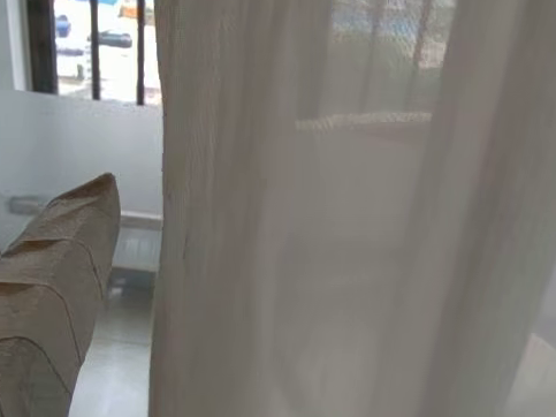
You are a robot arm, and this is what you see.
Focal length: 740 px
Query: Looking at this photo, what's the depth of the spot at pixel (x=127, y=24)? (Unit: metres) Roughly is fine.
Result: 2.0
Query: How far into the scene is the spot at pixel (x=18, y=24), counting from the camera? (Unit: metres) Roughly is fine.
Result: 1.9
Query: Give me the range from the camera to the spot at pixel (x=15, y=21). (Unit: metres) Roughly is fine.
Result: 1.9
